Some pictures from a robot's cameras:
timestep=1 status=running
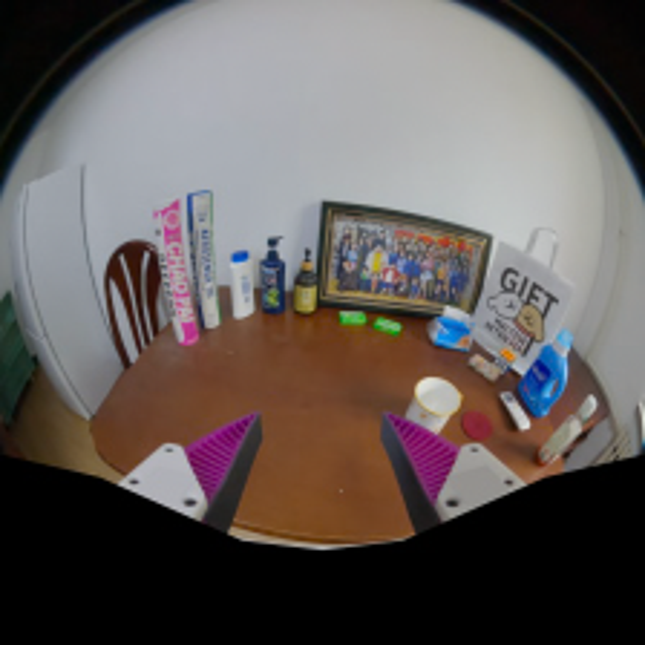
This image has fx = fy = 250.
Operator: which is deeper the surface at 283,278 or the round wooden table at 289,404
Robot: surface at 283,278
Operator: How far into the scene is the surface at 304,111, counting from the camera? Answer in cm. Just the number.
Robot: 58.0
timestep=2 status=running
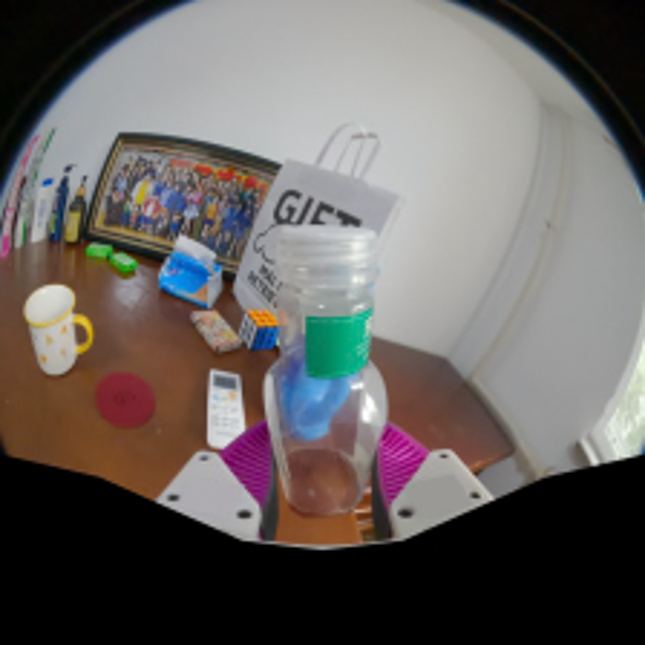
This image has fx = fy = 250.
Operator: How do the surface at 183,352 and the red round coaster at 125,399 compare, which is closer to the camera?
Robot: red round coaster at 125,399
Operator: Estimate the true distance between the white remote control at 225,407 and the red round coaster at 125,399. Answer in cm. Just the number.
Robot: 14.0
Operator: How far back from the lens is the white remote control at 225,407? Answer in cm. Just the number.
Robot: 29.0
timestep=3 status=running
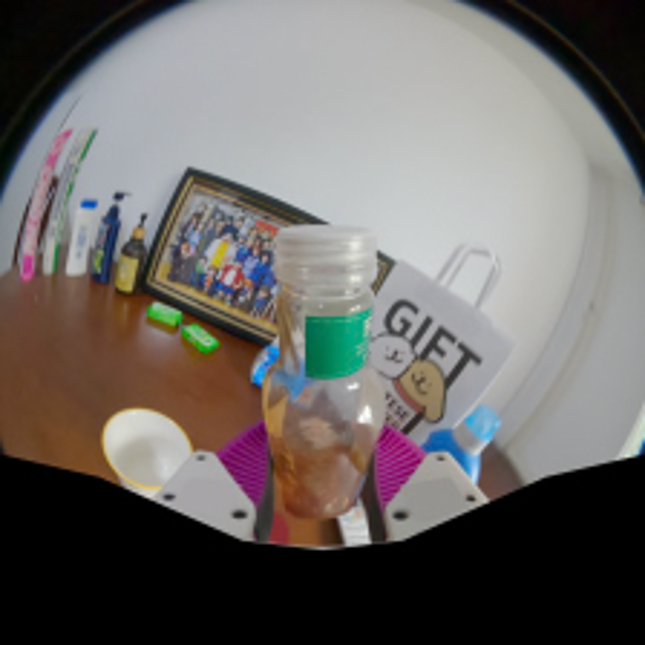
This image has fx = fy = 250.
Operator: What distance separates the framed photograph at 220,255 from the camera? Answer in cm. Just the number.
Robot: 56.3
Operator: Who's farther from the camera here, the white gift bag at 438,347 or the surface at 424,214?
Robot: surface at 424,214
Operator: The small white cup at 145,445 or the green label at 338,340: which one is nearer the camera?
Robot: green label
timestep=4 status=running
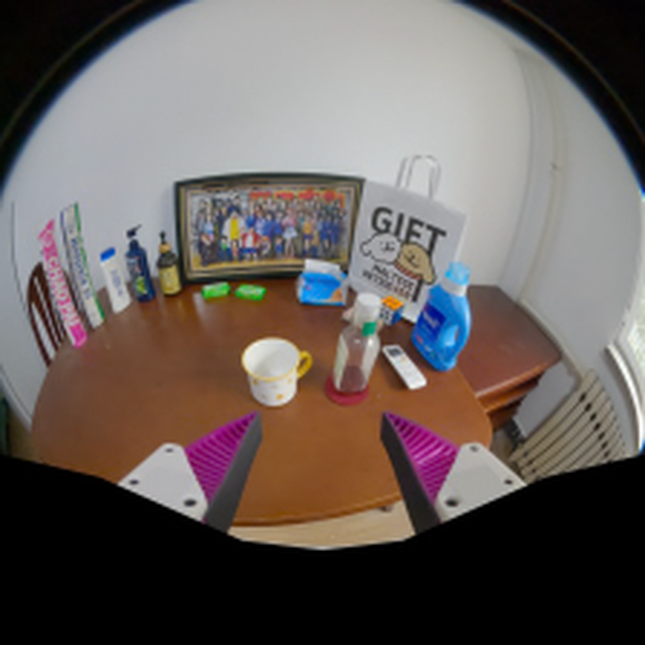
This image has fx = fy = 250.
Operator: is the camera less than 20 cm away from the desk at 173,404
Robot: No
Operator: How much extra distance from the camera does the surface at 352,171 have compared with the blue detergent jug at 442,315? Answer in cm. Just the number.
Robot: 21.5
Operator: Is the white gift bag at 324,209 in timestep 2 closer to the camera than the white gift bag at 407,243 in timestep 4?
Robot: Yes
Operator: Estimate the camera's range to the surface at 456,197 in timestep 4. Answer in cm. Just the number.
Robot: 83.6
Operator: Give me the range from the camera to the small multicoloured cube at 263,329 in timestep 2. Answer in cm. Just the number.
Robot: 43.5
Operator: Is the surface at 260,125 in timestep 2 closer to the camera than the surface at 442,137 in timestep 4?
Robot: Yes
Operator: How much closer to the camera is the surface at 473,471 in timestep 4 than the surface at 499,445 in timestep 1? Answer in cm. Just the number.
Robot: 33.9
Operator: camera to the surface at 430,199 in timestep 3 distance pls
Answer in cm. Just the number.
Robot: 60.9
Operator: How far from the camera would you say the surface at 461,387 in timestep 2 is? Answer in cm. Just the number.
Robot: 88.7
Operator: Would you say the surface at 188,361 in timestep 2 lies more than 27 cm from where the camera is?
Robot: Yes
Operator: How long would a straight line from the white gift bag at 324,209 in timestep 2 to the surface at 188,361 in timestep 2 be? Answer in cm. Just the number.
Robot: 33.8
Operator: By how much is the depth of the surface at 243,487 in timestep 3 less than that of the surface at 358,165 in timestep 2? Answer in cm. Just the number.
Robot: 57.1
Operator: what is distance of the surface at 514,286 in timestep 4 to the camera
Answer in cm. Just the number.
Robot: 108.6
